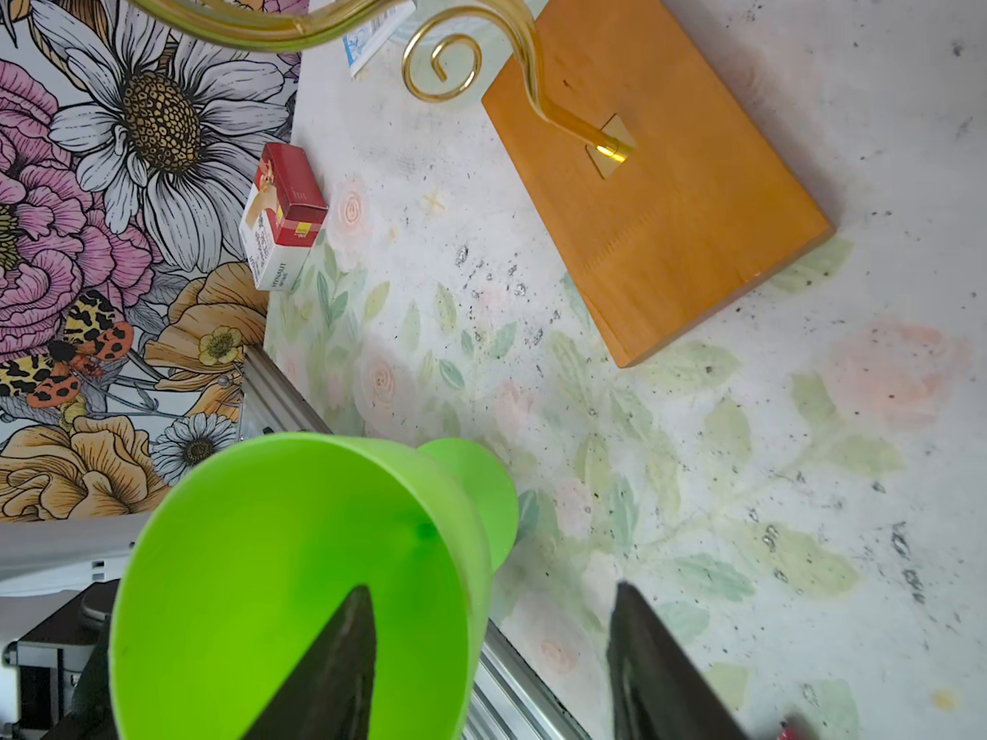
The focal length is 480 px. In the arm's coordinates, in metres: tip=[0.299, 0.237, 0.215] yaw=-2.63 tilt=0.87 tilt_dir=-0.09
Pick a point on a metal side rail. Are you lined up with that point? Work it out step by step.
Metal side rail: pixel (516, 709)
Spot straight below the gripper: (781, 435)
Error right in the image ≈ -0.178 m
Error up in the image ≈ -0.228 m
Image right, in the arm's axes = (cos(yaw), sin(yaw)) = (cos(-2.63), sin(-2.63)) = (-0.872, -0.490)
Image up, in the arm's axes = (-sin(yaw), cos(yaw)) = (0.490, -0.872)
Move = error right × image right + error up × image up = -0.178 × (-0.872, -0.490) + (-0.228) × (0.490, -0.872) = (0.043, 0.286) m
Target = tip + move = (0.299, 0.237) + (0.043, 0.286) = (0.342, 0.523) m
Length of the move = √(0.043² + 0.286²) = 0.289 m
Lined up (within 0.02 m)? 0.289 ≥ 0.02, so no
